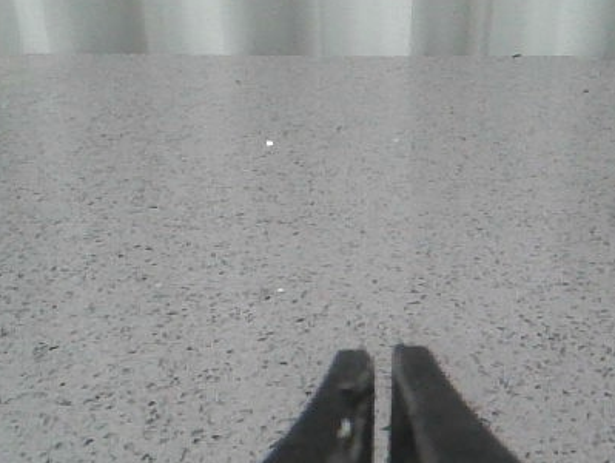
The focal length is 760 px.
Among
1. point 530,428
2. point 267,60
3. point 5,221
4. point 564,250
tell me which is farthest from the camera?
point 267,60

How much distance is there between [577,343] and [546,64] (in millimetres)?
403

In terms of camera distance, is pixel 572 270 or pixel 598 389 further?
pixel 572 270

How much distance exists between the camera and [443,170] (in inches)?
15.86

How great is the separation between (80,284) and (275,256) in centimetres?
7.6

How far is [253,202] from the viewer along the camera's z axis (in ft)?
1.222

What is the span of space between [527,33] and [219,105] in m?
0.278

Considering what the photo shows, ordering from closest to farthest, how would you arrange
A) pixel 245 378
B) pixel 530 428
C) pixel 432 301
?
pixel 530 428 < pixel 245 378 < pixel 432 301

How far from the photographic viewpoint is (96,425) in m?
0.231

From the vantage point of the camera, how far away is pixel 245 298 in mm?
292

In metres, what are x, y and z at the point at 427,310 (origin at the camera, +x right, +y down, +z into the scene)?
(0.045, 0.029, 0.279)

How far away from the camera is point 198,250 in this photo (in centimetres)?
32.8

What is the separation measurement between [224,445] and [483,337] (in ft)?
0.320

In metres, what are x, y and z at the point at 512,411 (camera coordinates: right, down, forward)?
(0.062, 0.055, 0.227)

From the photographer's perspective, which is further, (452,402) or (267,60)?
(267,60)

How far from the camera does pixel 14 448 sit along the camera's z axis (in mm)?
224

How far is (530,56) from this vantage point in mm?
626

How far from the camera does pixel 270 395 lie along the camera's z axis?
23.9 cm

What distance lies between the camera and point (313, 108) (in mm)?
509

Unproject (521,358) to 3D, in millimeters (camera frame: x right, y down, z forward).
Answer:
(72, 43, 249)

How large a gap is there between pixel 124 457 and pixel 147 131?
11.13 inches

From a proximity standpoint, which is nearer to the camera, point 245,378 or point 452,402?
point 452,402

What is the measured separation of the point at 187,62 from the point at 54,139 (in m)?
0.192
